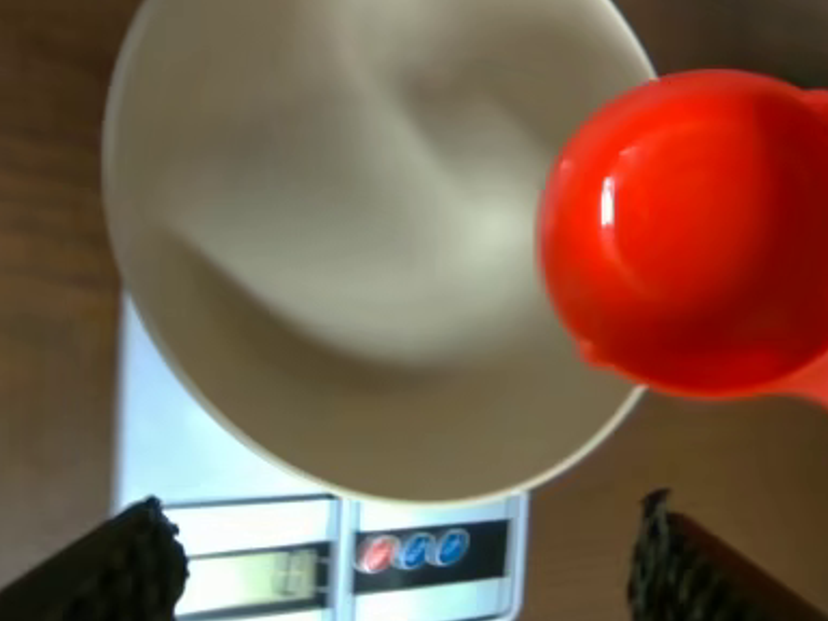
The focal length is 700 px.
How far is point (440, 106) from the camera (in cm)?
25.3
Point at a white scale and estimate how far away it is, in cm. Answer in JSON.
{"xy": [337, 578], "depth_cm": 25.1}
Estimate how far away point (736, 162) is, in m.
0.137
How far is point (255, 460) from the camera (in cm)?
23.8
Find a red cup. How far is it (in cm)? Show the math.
Pixel: (716, 225)
Edge pixels: (716, 397), (803, 92)
Apparent size = √((803 − 716)² + (397 − 92)²) = 317 px
True size ≈ 6.0 cm
Distance = focal length × true size ÷ apparent size = 700 × 6.0 ÷ 317 = 13.2 cm
